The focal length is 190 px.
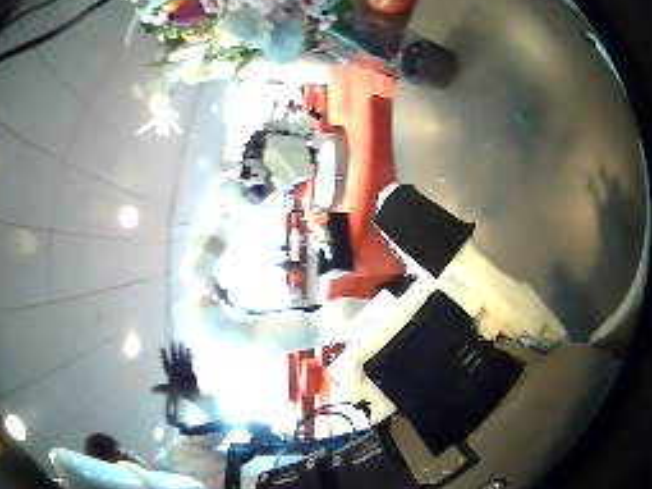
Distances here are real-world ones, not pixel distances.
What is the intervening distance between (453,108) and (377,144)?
0.67 meters

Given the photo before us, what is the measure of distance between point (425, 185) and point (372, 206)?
622 mm

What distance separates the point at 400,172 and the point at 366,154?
0.51 m

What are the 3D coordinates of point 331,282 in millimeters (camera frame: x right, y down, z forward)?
(44, 305, 1545)

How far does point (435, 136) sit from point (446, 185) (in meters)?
0.12

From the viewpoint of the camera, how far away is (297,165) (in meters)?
0.38

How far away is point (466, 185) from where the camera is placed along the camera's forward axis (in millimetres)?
336

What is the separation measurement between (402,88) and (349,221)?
33.55 inches

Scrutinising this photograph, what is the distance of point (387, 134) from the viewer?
934mm

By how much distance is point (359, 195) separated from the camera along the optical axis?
1102mm

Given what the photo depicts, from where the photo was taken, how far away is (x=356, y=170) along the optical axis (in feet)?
3.70

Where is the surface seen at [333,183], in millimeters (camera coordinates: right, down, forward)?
(96, -674, 2081)

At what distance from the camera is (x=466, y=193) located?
0.34 m

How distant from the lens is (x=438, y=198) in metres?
0.41

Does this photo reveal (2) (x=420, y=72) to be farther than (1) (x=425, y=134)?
No

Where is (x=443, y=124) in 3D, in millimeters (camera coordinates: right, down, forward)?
(282, -262, 360)

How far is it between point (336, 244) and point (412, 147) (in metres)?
0.76

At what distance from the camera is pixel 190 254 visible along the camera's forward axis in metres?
0.44

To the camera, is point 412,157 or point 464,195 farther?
point 412,157

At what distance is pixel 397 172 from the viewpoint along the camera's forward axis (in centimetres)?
56.0
